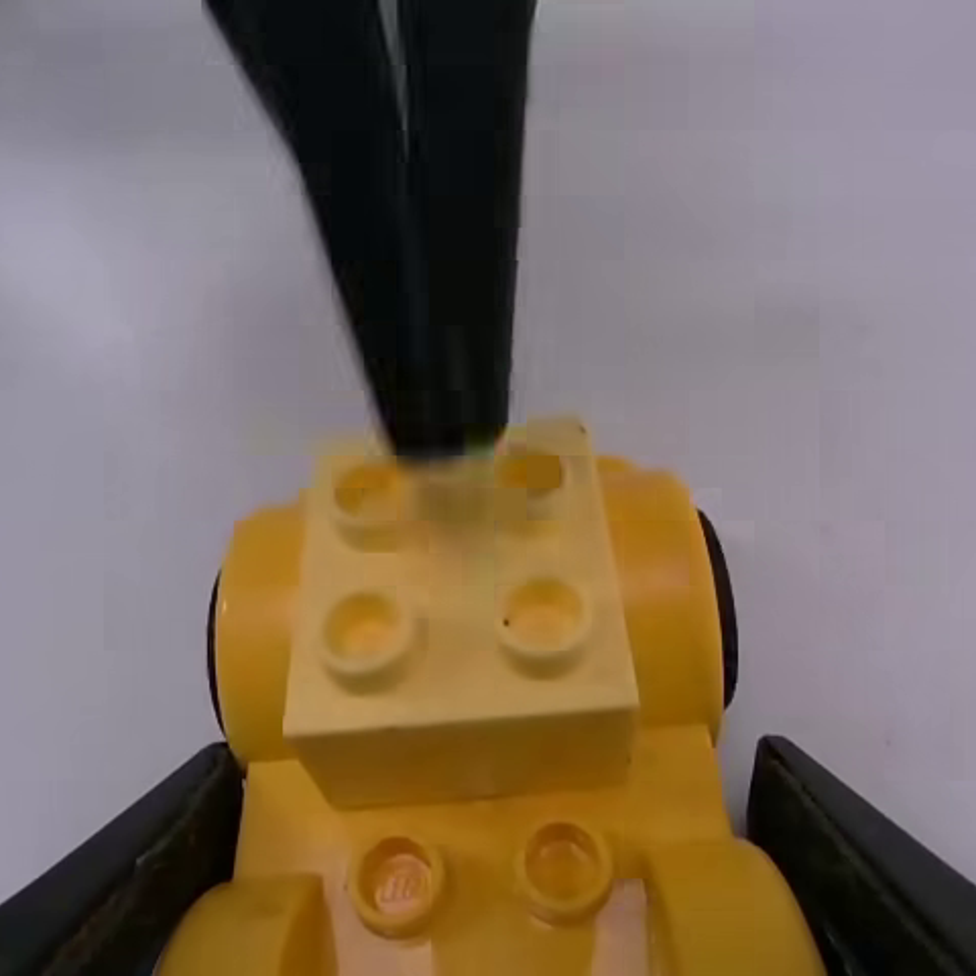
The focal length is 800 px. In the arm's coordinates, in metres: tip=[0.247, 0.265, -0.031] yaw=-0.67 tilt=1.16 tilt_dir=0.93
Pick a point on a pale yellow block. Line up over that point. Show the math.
Pale yellow block: pixel (458, 712)
Spot straight below the gripper: (502, 789)
Offset right in the image ≈ -0.003 m
Offset up in the image ≈ -0.003 m
Image right, in the arm's axes = (cos(yaw), sin(yaw)) = (cos(-0.67), sin(-0.67)) = (0.784, -0.621)
Image up, in the arm's axes = (-sin(yaw), cos(yaw)) = (0.621, 0.784)
Move = offset right × image right + offset up × image up = -0.003 × (0.784, -0.621) + (-0.003) × (0.621, 0.784) = (-0.004, 0.000) m
Target = tip + move = (0.247, 0.265) + (-0.004, 0.000) = (0.243, 0.265) m
Length of the move = √((-0.004)² + 0.000²) = 0.004 m
Lined up before the move (within 0.02 m)? 0.004 < 0.02, so yes
